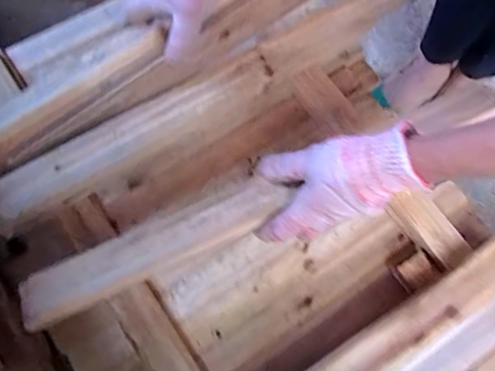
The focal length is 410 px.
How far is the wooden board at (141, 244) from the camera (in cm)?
37.8
